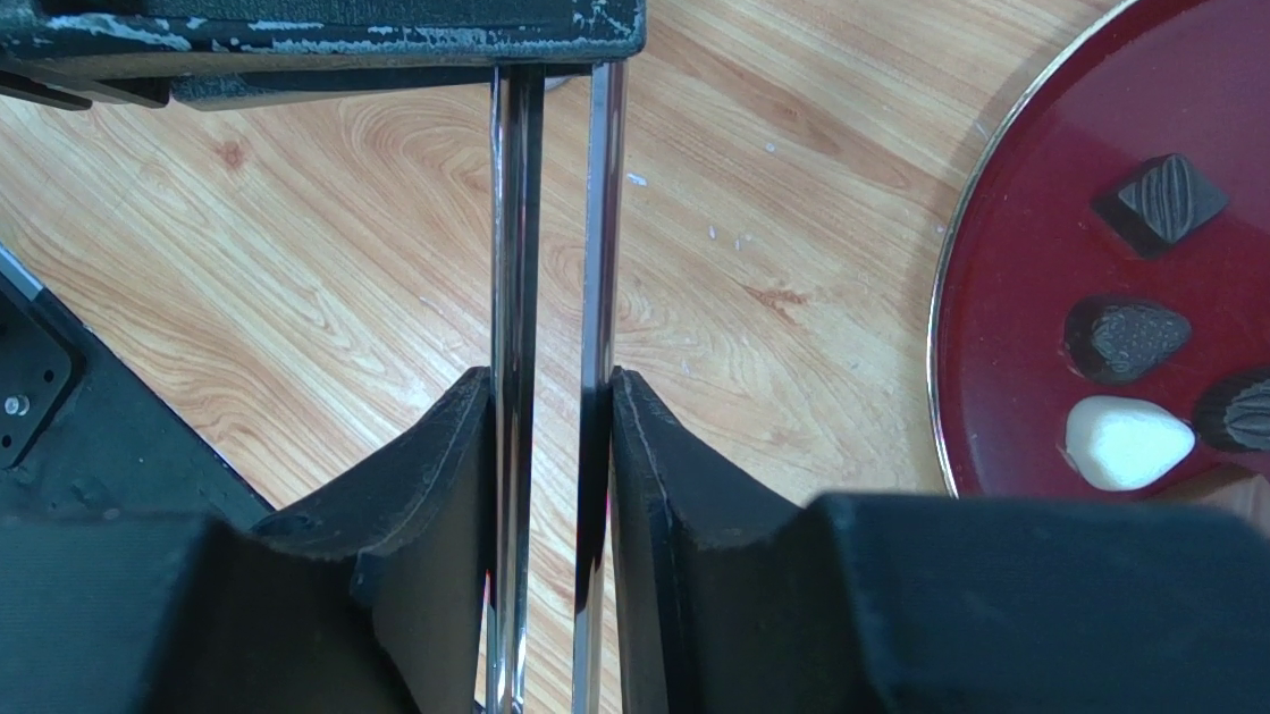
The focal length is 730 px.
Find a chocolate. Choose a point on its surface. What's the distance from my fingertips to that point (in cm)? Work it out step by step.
Where the fingertips would meet: at (545, 387), depth ≈ 14.9 cm
Chocolate: at (1161, 200), depth ≈ 23.5 cm
Ahead = object depth - fingertip depth = 23.5 - 14.9 = 8.6 cm
Right of the fingertips ≈ 20.0 cm
Down from the fingertips ≈ -5.0 cm
Distance = √(ahead² + right² + down²) = √(8.6² + 20.0² + (-5.0)²) = 22.3 cm
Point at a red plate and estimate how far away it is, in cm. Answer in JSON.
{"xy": [1026, 238], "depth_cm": 25.8}
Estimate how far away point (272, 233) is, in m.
0.34
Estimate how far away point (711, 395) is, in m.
0.29
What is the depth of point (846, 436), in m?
0.27
